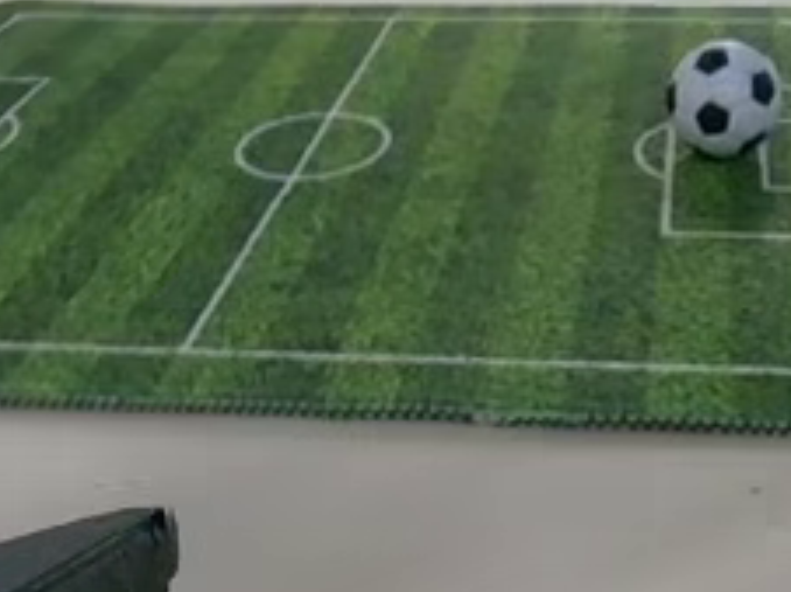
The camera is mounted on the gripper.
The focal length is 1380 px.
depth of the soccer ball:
26.1 centimetres
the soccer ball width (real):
2.1 centimetres
